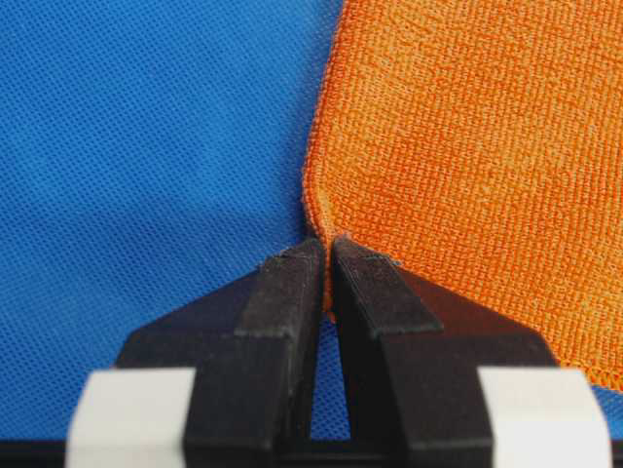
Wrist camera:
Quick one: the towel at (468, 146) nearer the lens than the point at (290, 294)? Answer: No.
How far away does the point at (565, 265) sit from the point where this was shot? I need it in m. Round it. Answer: 0.16 m.
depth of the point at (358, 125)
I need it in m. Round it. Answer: 0.17 m.
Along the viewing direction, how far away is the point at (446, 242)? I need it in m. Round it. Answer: 0.16 m.
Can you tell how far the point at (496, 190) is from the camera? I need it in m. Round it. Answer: 0.17 m.
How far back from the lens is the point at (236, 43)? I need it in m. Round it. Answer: 0.17 m.
